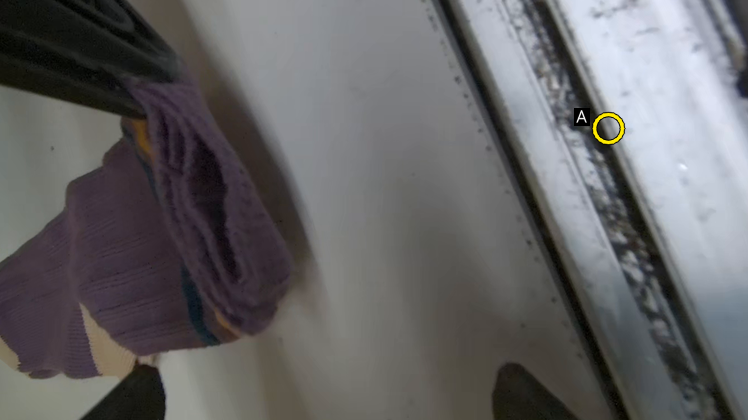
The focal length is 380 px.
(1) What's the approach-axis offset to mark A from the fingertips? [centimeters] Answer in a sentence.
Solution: In the gripper's forward direction, the gap from the tips to mark A measures 1.8 cm.
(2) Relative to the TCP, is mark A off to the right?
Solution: Yep.
